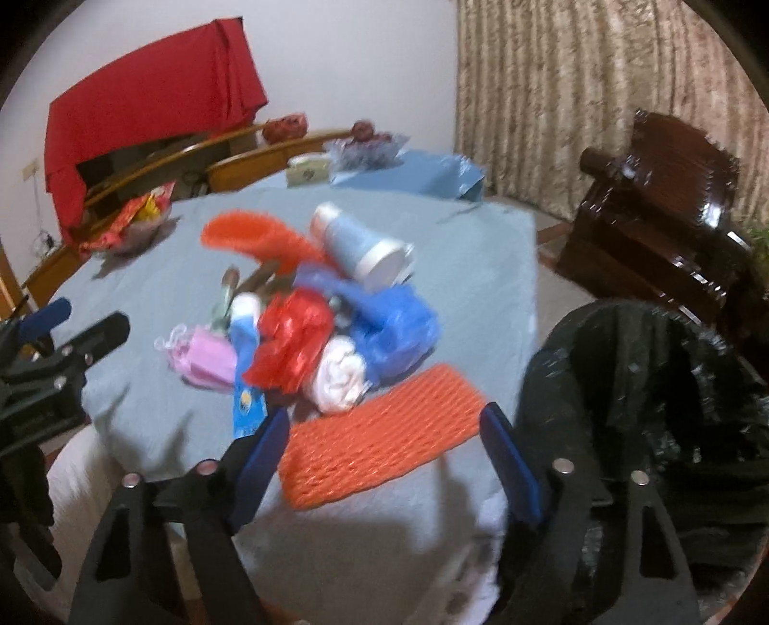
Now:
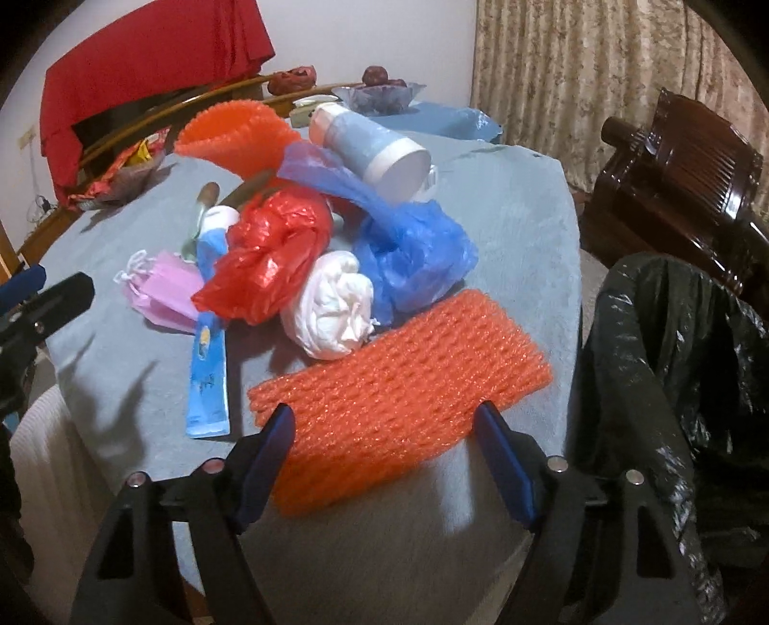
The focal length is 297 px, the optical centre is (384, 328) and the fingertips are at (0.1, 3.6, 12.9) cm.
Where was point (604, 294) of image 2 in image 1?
[541, 353]
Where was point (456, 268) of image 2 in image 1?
[423, 343]
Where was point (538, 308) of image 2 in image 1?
[488, 368]
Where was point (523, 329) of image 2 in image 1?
[475, 386]
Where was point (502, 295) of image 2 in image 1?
[462, 358]
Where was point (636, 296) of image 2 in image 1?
[576, 348]
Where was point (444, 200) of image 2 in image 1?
[422, 272]
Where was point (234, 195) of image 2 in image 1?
[253, 279]
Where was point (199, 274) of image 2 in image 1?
[232, 348]
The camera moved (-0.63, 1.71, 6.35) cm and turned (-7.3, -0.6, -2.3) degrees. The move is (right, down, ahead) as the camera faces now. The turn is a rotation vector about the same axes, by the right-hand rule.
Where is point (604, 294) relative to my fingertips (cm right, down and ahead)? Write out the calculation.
Same point in image 1: (541, 353)
Lens distortion: too large to triangulate
Estimated depth ≈ 13.8 cm
Right of the camera ≈ 12.9 cm
Down from the camera ≈ -2.0 cm
Offset = (right, down, depth) - fingertips = (12.9, -2.0, 13.8) - (0.1, 3.6, 12.9) = (12.8, -5.6, 0.9) cm
Is that point where the fingertips would close? no
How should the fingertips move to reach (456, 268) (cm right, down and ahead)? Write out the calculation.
Same point in image 1: (423, 343)
Lens distortion: too large to triangulate
Estimated depth ≈ 14.6 cm
Right of the camera ≈ 3.7 cm
Down from the camera ≈ -3.1 cm
Offset = (right, down, depth) - fingertips = (3.7, -3.1, 14.6) - (0.1, 3.6, 12.9) = (3.6, -6.7, 1.7) cm
Is that point where the fingertips would close? no
